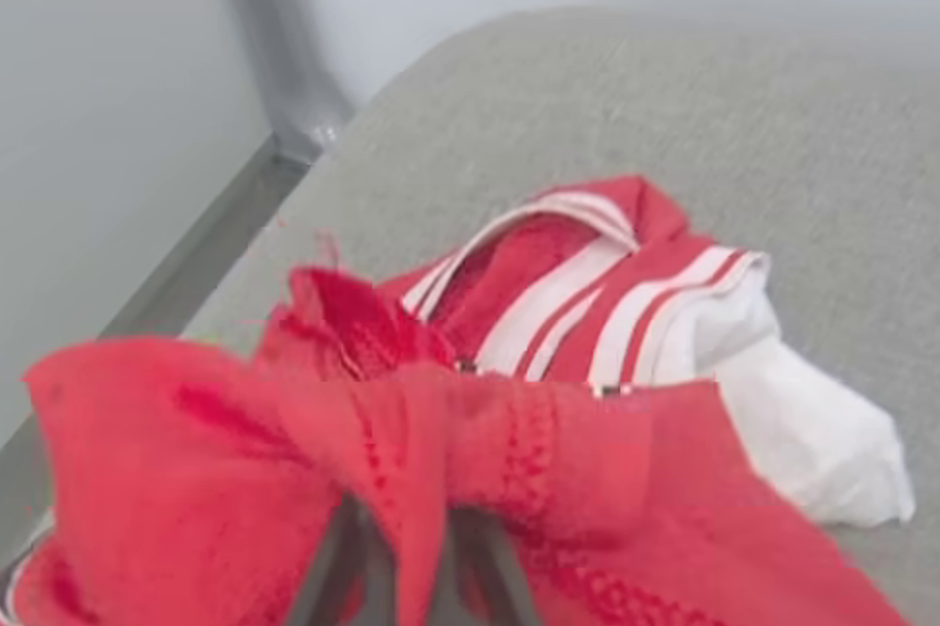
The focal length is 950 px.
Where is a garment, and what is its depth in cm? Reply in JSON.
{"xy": [590, 297], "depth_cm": 26.1}
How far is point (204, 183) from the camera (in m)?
0.69
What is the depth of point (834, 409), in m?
0.23
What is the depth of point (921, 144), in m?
0.32
